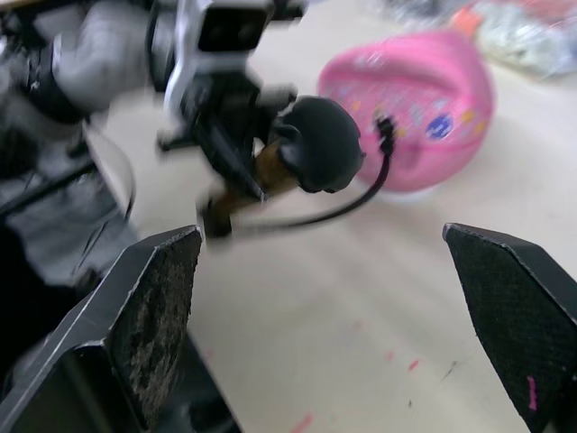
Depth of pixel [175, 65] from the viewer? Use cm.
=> 22.3 centimetres
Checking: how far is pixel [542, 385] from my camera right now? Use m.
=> 0.064 metres
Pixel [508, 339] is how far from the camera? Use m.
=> 0.074 metres
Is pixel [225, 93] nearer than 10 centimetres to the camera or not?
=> No
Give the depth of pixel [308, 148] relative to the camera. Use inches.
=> 6.0 inches
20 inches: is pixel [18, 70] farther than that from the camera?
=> No
